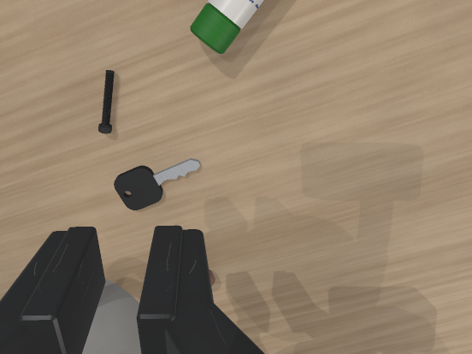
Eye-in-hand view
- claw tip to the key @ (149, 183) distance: 9.2 centimetres.
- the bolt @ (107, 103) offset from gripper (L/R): 2.6 centimetres to the left.
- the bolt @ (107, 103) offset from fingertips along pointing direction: 8.7 centimetres.
